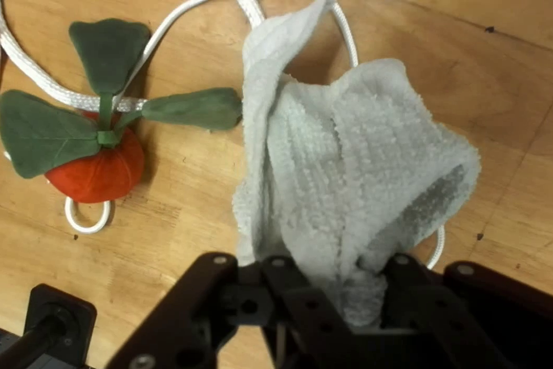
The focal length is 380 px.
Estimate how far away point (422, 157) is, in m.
0.13
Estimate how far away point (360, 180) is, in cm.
12.7
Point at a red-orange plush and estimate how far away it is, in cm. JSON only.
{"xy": [95, 179], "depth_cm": 31.6}
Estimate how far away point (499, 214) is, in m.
0.33
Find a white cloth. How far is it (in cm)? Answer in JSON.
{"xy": [361, 177], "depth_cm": 12.7}
